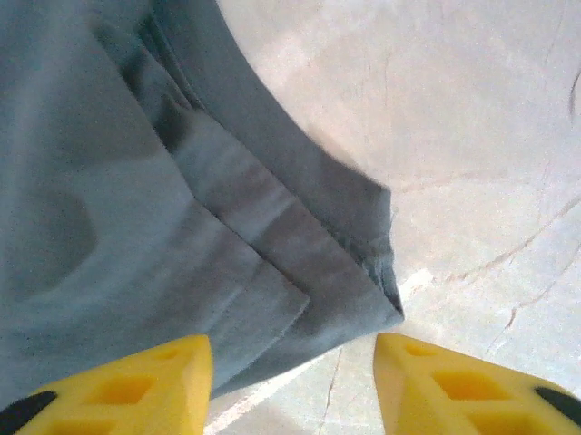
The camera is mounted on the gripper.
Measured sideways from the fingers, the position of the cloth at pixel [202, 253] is 31 mm to the left.
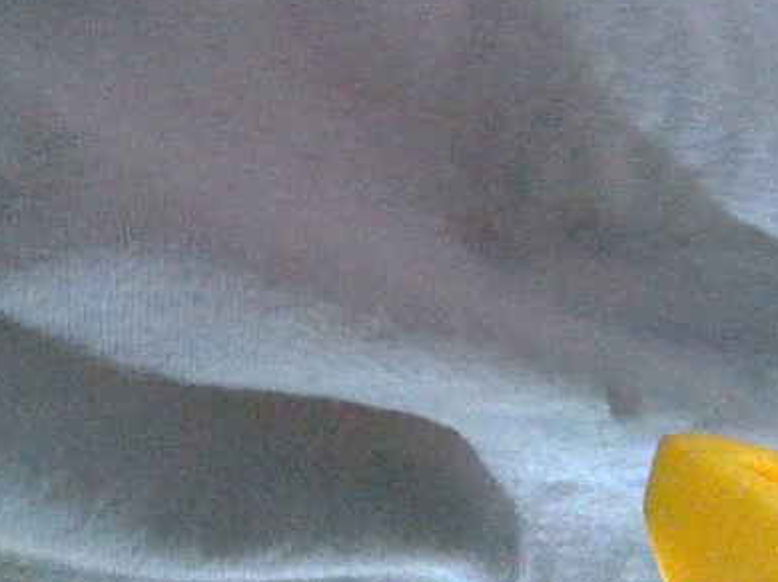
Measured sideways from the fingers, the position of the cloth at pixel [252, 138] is 7 mm to the left.
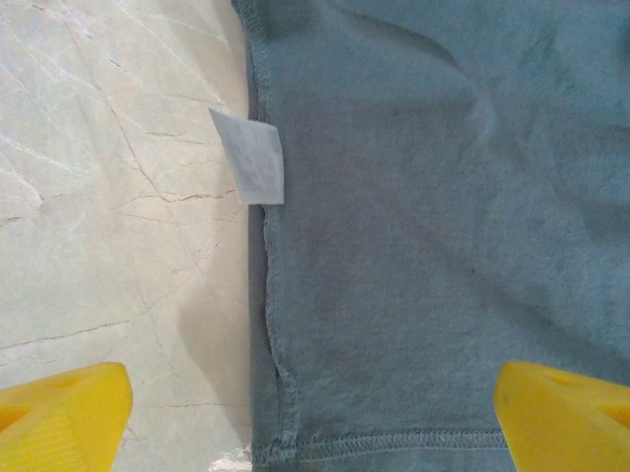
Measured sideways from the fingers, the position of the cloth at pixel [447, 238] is 56 mm to the right.
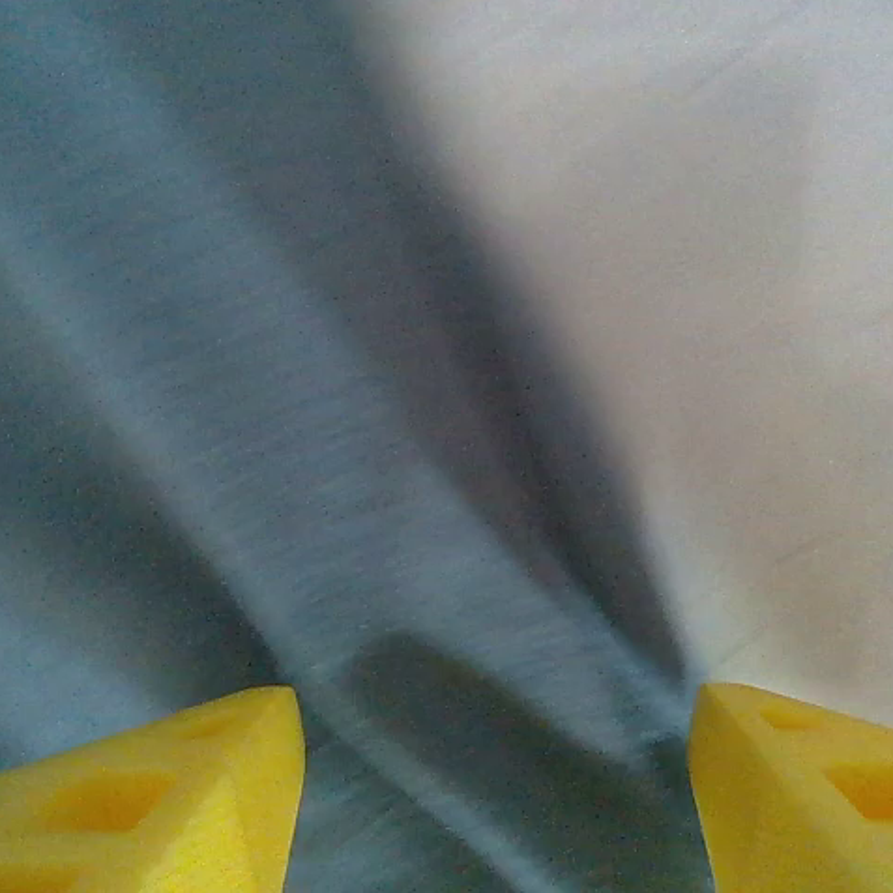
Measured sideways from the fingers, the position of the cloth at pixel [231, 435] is 33 mm to the left.
